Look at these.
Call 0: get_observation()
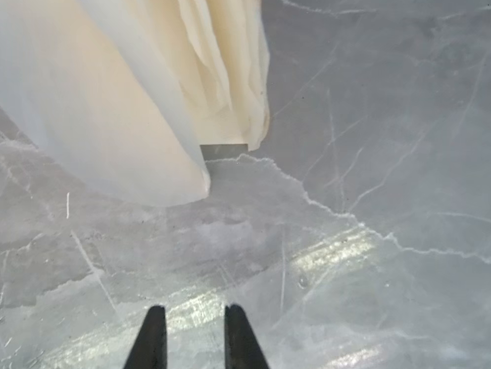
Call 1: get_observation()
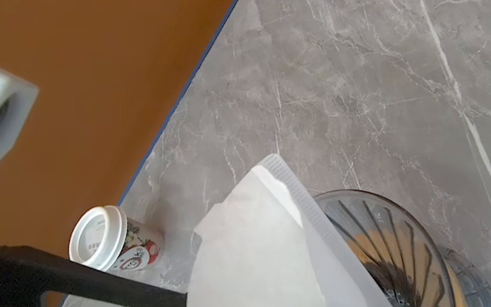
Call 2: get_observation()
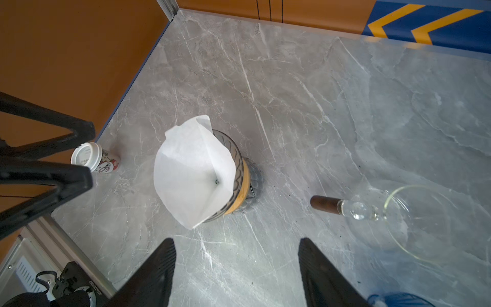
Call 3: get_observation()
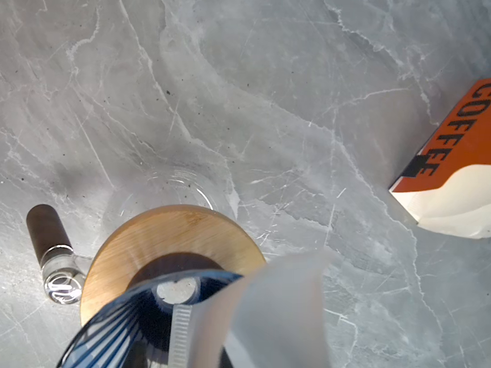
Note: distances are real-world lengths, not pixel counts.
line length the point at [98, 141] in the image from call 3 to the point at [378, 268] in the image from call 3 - 0.300 m
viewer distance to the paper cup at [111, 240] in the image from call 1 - 0.445 m
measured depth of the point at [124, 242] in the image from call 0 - 0.160 m
